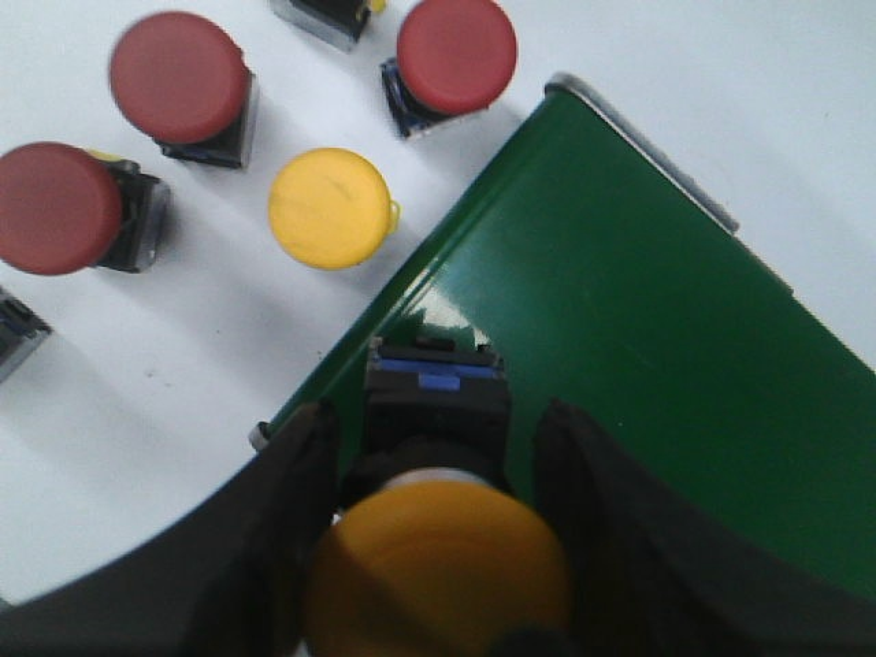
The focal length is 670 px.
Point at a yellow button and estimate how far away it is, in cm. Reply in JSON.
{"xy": [333, 212], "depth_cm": 20.7}
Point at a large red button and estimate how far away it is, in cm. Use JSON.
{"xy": [457, 44], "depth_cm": 20.7}
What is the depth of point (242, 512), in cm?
8.4
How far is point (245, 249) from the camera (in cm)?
27.3
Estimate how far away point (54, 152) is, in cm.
19.1
